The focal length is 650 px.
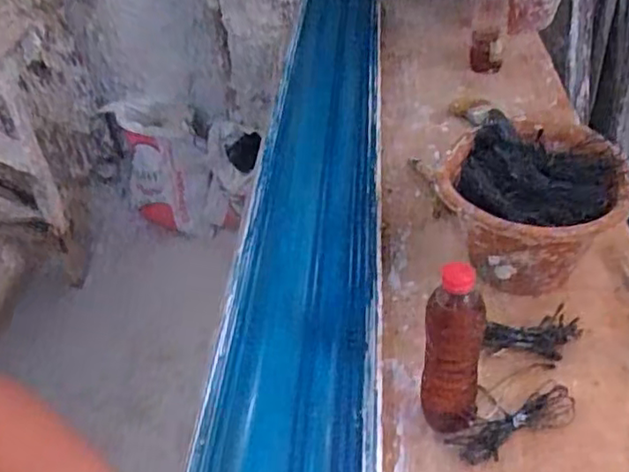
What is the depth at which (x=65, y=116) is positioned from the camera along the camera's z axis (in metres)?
2.410

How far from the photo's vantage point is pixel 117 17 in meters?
2.159

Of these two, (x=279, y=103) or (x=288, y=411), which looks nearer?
(x=288, y=411)

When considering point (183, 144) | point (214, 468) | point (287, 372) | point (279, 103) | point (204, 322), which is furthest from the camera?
point (183, 144)

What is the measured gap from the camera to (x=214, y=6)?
2.102 m

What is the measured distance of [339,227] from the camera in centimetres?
97.5

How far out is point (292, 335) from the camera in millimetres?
823

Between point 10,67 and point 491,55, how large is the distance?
50.43 inches

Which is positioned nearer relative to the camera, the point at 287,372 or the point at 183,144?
the point at 287,372

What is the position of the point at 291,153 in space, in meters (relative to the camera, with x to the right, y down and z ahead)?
(-0.041, -0.151, 1.200)

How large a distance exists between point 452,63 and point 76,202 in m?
1.567

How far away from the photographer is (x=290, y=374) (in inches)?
30.22

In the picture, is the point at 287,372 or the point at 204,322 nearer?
the point at 287,372

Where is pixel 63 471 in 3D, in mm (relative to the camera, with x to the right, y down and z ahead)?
(-141, 133, 379)

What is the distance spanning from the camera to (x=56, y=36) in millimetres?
2197

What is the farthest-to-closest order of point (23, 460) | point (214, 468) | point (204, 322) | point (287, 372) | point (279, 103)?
point (204, 322) > point (279, 103) > point (287, 372) > point (214, 468) > point (23, 460)

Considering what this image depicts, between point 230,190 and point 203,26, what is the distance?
538mm

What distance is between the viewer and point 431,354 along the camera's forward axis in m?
0.672

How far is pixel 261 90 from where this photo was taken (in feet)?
7.075

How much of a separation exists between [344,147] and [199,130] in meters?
1.215

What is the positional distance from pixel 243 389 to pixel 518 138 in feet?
1.627

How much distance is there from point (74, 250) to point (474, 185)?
1.656 m

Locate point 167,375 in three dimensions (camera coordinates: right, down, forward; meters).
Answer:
(-0.434, 0.412, 1.968)
